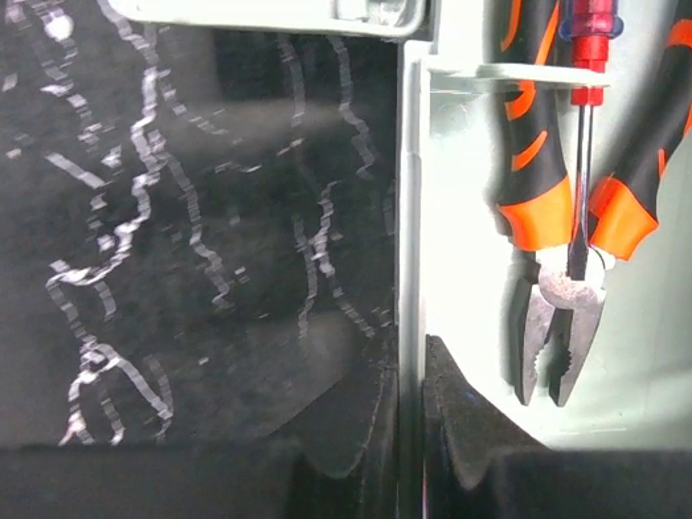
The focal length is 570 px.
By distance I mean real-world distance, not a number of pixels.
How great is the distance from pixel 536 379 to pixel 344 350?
7.9 centimetres

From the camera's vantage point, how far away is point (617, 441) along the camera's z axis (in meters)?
0.240

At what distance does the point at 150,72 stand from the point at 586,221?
0.157 metres

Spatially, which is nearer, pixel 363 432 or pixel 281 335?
pixel 363 432

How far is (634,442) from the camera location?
0.789 ft

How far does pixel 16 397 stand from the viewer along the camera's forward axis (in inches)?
8.67

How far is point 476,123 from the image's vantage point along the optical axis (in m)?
0.199

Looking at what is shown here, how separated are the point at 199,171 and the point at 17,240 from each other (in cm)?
6.4

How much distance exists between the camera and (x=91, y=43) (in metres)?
0.194

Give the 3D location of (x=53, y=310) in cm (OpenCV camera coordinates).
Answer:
(-10.2, 1.8, 21.3)

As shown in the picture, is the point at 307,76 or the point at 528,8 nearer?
the point at 528,8

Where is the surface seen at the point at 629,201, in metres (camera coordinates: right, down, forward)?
(0.100, -0.021, 0.193)

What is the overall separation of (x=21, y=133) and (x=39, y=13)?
0.122 ft

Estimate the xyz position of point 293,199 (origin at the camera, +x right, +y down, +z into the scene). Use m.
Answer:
(-0.018, -0.021, 0.211)

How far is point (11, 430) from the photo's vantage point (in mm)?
223

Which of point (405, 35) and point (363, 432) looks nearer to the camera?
point (363, 432)

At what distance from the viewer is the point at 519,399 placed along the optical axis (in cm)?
22.7

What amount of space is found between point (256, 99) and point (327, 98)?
0.024m

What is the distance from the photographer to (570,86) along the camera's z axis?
17.5cm

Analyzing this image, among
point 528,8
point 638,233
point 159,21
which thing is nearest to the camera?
point 159,21

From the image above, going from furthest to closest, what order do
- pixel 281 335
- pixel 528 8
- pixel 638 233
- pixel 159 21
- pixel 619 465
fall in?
1. pixel 281 335
2. pixel 638 233
3. pixel 528 8
4. pixel 159 21
5. pixel 619 465

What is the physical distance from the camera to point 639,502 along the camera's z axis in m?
0.029

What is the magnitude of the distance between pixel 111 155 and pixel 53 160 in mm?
18
